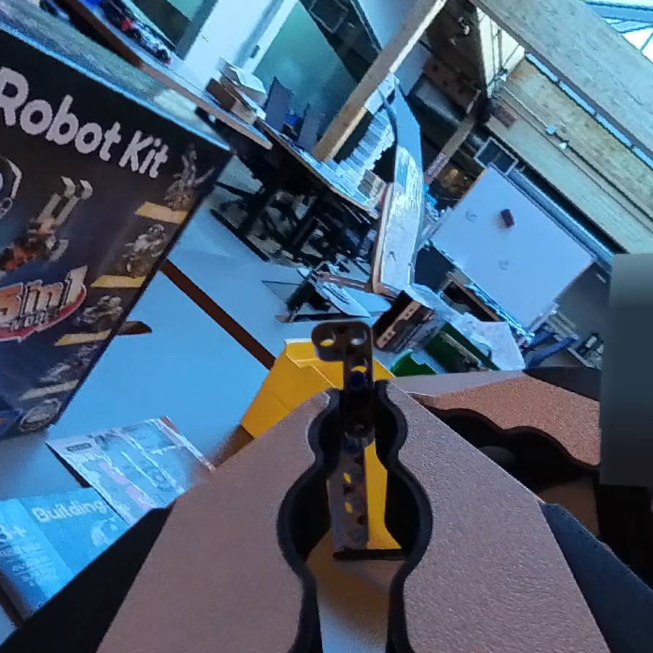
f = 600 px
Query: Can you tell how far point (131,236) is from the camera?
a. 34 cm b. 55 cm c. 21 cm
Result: a
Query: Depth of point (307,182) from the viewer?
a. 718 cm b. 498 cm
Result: b
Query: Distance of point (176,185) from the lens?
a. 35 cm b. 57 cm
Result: a
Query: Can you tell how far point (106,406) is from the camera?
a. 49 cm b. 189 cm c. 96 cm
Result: a
